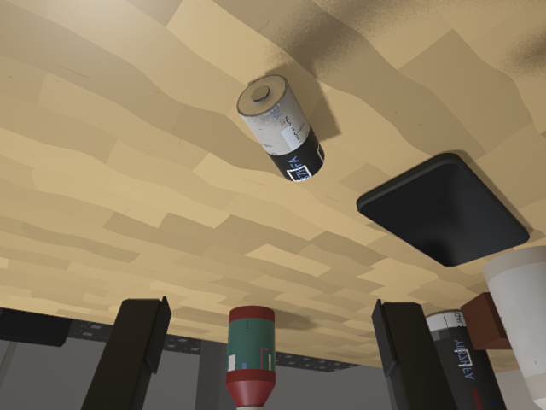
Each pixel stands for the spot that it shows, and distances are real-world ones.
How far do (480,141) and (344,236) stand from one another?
0.122 meters

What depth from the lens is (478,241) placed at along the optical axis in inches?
11.05

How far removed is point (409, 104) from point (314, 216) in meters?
0.110

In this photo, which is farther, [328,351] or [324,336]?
[328,351]

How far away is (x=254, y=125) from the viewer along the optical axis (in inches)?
6.11

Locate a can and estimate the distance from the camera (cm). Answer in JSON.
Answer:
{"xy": [464, 363], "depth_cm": 40.5}

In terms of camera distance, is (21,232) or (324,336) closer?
(21,232)

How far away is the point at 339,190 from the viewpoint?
0.236 meters

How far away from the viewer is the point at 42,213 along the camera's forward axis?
0.824 ft

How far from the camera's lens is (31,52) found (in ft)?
0.496

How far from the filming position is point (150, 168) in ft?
0.703

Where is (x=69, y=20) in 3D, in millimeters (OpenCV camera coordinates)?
(-82, -74, 141)

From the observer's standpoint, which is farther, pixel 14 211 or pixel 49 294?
pixel 49 294

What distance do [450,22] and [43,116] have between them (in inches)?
7.76

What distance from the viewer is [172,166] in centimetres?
21.3

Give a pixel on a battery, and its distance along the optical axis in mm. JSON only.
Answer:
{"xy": [281, 126], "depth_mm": 155}

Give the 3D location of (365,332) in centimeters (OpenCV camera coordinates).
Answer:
(13.9, 19.2, 52.6)

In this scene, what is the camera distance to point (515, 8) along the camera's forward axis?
14.0cm

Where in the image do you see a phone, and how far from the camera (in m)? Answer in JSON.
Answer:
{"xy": [444, 212], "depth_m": 0.245}

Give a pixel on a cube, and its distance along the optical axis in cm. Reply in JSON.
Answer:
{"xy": [485, 324], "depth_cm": 39.2}

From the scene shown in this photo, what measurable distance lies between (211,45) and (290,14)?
3.6cm

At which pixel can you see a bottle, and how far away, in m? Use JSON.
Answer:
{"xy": [251, 356], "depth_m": 0.385}
